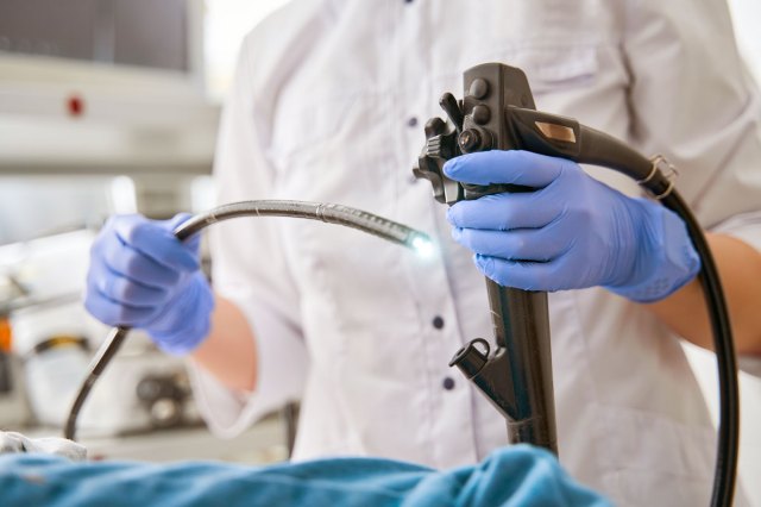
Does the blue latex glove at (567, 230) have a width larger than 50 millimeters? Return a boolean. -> true
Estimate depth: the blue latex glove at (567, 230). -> 670 millimeters
